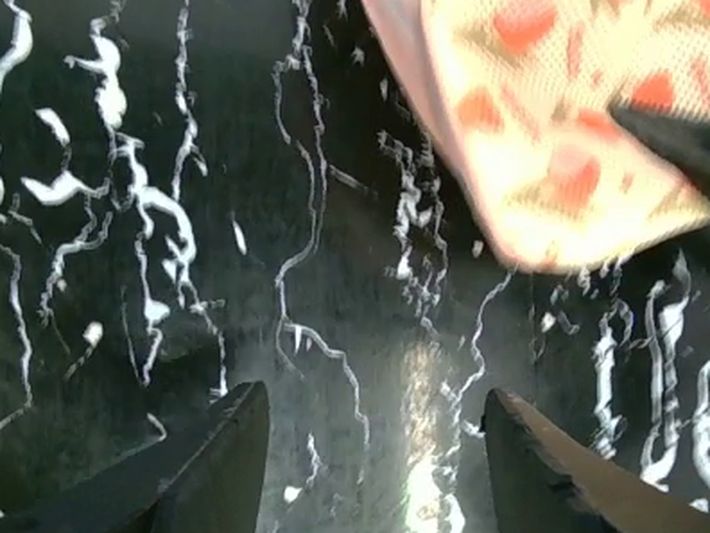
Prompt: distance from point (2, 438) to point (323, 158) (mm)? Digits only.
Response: 145

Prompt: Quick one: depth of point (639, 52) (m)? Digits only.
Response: 0.286

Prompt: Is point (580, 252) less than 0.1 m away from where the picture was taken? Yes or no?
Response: No

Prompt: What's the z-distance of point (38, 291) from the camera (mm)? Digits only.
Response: 225

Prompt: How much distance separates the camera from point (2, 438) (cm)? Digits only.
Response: 21.7

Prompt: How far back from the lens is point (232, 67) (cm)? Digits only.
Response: 25.8

